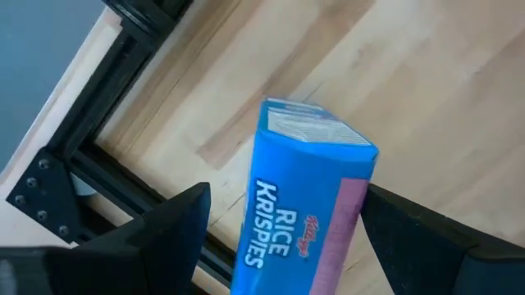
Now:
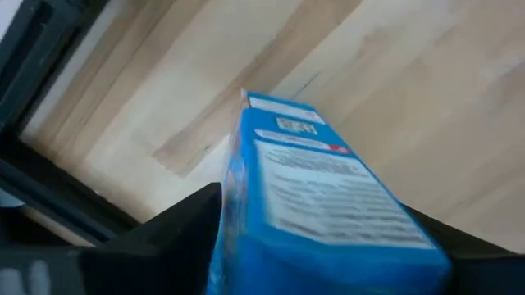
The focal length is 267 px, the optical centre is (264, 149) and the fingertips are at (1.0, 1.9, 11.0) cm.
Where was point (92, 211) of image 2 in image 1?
[146, 197]
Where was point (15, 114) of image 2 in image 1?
[97, 123]
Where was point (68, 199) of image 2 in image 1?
[129, 188]
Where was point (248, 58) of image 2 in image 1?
[270, 70]
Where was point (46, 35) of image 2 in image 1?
[126, 63]
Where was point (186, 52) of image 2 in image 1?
[223, 69]
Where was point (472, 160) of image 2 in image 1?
[460, 147]
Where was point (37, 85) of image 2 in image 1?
[113, 101]
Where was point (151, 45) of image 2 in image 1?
[197, 65]
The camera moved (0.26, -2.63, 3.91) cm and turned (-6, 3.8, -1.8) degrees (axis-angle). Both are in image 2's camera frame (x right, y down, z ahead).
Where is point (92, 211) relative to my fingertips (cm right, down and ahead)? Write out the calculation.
Match in image 1: (146, 197)
Lens distortion: small
With the camera's turn undone = (146, 197) rotated by (6, -3.8, 1.8) degrees = (125, 166)
Disparity in y = 166 - 211 = -45 px
Pixels from centre = 166 - 149 = 17 px
Depth = (focal length × move down - pixels from centre × move ahead) / disparity = (267 × (-2.63) - 17 × 3.91) / (-45) = (-702.21 - 66.47) / (-45) = -768.68 / (-45) = 17.1 cm
Right of the camera ≈ -11.2 cm
Down from the camera ≈ 4.0 cm
Offset = (right, down, depth) - fingertips = (-11.2, 4.0, 17.1) - (1.0, 1.9, 11.0) = (-12.2, 2.1, 6.1) cm
Would the fingertips close on that exact spot? no
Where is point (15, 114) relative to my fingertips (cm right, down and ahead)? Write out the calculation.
Match in image 1: (97, 123)
Lens distortion: small
With the camera's turn undone = (97, 123) rotated by (6, -3.8, 1.8) degrees = (69, 87)
Disparity in x = 69 - 15 = 54 px
Pixels from centre = 69 - 264 = -195 px
Depth = (focal length × move right - pixels from centre × move ahead) / disparity = (267 × 0.26 - (-195) × 3.91) / 54 = (69.42 - (-762.45)) / 54 = 831.87 / 54 = 15.4 cm
Right of the camera ≈ -14.5 cm
Down from the camera ≈ -2.1 cm
Offset = (right, down, depth) - fingertips = (-14.5, -2.1, 15.4) - (1.0, 1.9, 11.0) = (-15.5, -4.0, 4.4) cm
Would the fingertips close on that exact spot? no
